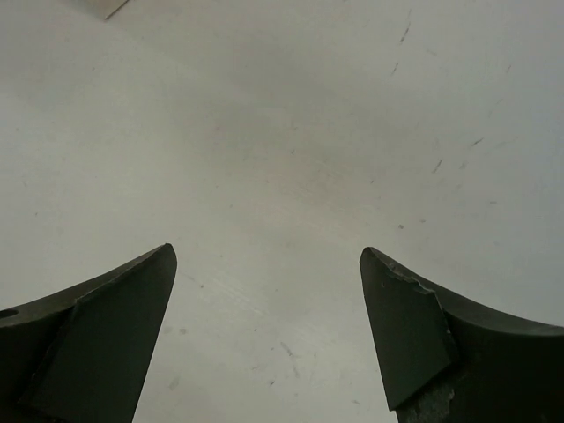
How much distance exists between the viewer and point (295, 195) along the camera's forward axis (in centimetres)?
33.7

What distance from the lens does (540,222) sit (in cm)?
32.8

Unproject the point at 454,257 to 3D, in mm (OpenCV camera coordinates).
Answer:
(166, 39, 330)

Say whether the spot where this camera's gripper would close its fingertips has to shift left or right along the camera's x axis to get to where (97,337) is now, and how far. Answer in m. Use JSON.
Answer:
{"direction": "left", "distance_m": 0.041}

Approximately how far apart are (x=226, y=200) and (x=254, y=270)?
0.241 feet

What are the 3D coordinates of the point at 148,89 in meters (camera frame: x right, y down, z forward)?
(-0.135, -0.128, 0.345)

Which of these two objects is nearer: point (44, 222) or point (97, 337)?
point (97, 337)

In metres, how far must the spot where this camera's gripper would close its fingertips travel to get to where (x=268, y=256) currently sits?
0.189

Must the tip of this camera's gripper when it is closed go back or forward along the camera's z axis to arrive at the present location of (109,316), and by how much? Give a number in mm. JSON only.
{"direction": "back", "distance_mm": 56}

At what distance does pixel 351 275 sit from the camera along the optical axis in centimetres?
33.4

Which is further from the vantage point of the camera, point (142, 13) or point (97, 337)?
point (142, 13)

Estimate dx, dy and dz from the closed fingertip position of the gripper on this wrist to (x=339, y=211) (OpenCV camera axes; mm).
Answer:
(62, -22, 186)

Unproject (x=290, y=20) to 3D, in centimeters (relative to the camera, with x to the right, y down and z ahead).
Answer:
(0.8, -19.5, 34.1)

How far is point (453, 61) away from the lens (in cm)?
33.5

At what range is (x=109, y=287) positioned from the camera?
0.095 m

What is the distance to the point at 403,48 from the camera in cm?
33.7

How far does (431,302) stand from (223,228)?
0.270 meters

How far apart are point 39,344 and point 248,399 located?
1.015ft

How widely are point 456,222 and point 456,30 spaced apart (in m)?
0.189

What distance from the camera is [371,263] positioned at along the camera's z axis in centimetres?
13.6

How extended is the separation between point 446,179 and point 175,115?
27.3 centimetres

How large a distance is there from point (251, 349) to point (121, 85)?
0.967 feet

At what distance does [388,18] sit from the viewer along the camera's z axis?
1.108 feet

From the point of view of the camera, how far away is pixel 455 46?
0.335m

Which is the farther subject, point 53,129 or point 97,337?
point 53,129
